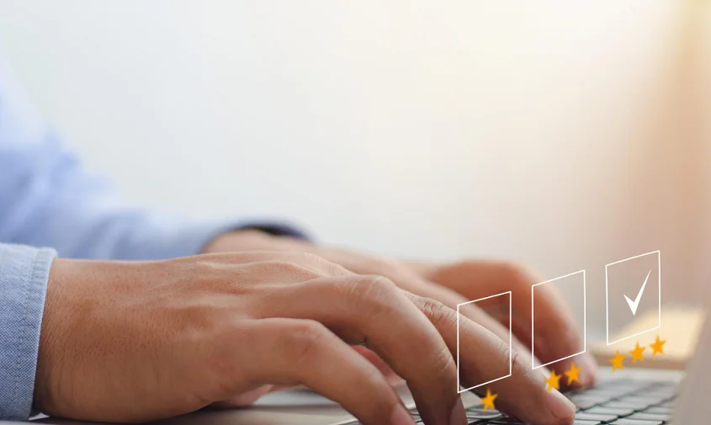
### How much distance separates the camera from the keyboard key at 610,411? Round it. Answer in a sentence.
From where the picture was taken, the keyboard key at 610,411 is about 0.32 m away.

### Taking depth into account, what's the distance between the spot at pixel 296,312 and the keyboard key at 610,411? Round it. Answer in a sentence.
Going straight from the spot at pixel 296,312 to the keyboard key at 610,411 covers 0.11 m.

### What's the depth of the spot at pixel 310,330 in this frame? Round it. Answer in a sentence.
The distance from the camera to the spot at pixel 310,330 comes out to 0.27 m.

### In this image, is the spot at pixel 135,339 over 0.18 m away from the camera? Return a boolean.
true

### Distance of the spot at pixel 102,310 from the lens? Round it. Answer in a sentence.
The spot at pixel 102,310 appears at a camera distance of 0.30 m.

